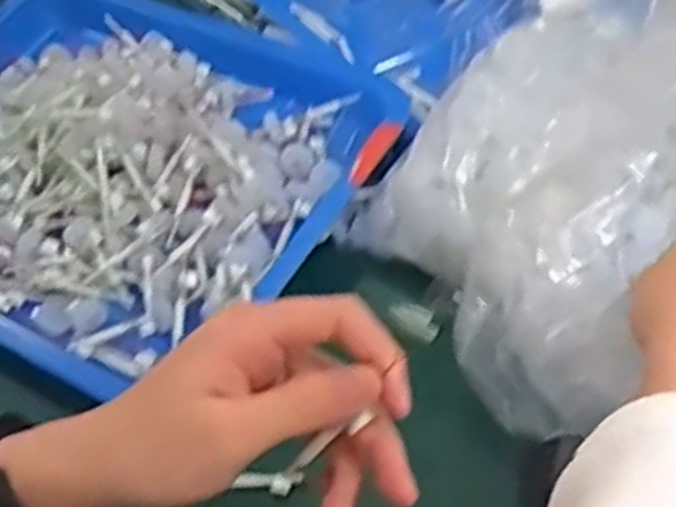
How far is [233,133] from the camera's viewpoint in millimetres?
572

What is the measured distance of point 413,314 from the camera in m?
0.51

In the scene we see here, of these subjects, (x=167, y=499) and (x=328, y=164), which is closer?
(x=167, y=499)

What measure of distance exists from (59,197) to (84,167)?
26mm

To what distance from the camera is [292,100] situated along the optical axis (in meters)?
0.61

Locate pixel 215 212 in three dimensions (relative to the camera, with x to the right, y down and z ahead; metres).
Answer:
(-0.071, -0.024, 0.535)

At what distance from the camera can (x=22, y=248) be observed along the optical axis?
53.0 cm

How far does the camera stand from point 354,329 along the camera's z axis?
0.32 metres

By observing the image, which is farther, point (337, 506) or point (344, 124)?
point (344, 124)

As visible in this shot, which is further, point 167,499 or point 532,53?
point 532,53

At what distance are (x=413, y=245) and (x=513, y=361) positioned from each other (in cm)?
11.2

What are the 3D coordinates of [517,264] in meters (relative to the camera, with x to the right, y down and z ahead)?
(0.088, 0.006, 0.445)

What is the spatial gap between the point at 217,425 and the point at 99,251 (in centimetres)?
25.6

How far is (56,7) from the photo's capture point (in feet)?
2.19

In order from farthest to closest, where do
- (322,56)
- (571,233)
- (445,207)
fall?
(322,56) → (445,207) → (571,233)

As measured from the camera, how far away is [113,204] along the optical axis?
54.1cm

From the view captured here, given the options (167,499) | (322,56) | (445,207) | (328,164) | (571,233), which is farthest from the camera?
(322,56)

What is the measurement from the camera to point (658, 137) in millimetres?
515

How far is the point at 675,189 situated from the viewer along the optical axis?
20.14 inches

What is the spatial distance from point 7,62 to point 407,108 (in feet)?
0.98

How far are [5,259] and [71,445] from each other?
0.819ft

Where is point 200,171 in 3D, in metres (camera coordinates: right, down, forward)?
(-0.083, -0.049, 0.551)

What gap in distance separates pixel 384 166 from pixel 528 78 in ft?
0.32
